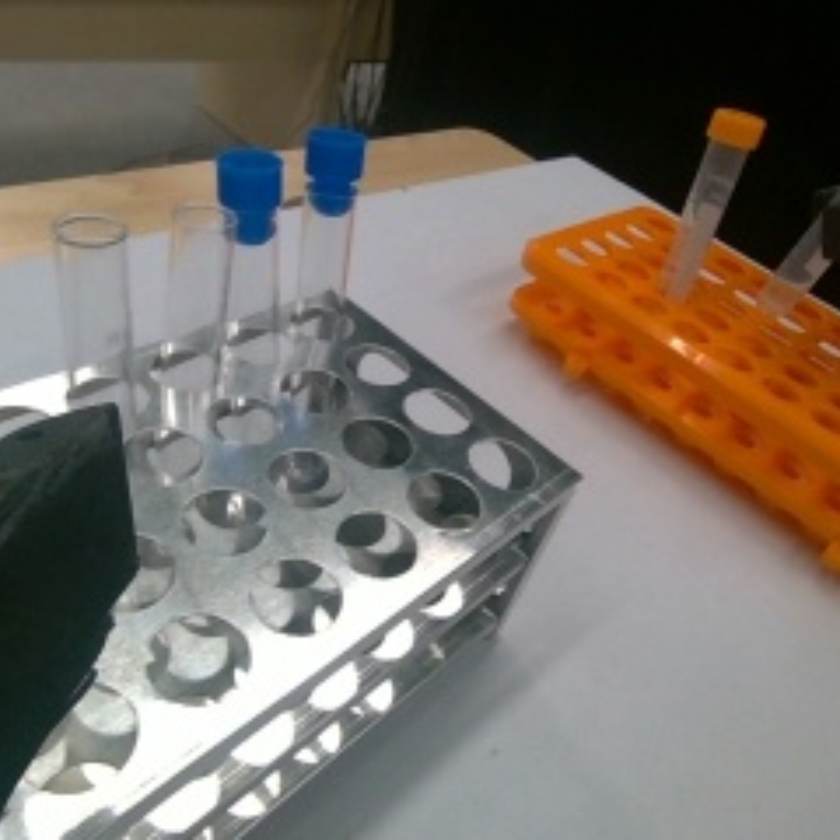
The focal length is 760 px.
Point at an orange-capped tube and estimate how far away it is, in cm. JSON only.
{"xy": [736, 131], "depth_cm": 31.1}
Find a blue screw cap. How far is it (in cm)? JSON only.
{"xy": [250, 166], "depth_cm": 17.8}
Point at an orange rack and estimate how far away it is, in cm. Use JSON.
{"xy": [764, 390], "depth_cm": 31.3}
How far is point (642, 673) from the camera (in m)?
0.252
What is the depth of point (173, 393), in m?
0.188
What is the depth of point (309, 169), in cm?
20.1
